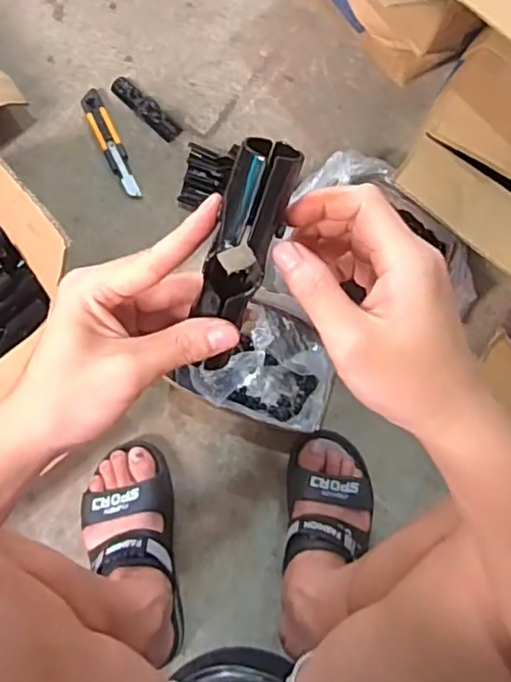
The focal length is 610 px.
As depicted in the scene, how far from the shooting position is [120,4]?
3.028ft

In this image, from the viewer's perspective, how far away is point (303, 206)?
1.026ft

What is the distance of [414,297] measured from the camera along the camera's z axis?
0.300 m

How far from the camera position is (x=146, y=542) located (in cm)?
76.5

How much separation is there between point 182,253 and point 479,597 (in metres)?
0.280

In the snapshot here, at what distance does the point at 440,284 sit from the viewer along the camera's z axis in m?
0.300

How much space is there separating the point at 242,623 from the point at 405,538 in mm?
355

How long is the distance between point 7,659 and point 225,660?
438mm

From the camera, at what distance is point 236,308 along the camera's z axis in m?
0.333

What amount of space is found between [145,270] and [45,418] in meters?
0.090

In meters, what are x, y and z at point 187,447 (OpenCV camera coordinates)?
(-0.091, 0.137, 0.835)

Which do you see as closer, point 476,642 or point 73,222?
point 476,642

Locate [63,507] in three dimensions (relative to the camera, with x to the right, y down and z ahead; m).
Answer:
(-0.244, 0.207, 0.808)

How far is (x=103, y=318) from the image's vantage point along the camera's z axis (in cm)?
32.4

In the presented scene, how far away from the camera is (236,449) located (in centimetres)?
83.6

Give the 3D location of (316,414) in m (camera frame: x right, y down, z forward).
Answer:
(0.072, 0.083, 0.748)

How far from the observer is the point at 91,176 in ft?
2.886

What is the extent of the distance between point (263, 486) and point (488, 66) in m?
0.619

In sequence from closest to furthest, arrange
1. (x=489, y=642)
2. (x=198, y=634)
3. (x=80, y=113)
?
1. (x=489, y=642)
2. (x=198, y=634)
3. (x=80, y=113)

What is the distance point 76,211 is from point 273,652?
632 millimetres

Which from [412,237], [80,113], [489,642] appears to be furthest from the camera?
[80,113]

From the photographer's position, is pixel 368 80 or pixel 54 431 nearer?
pixel 54 431

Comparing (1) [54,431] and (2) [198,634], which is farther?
(2) [198,634]
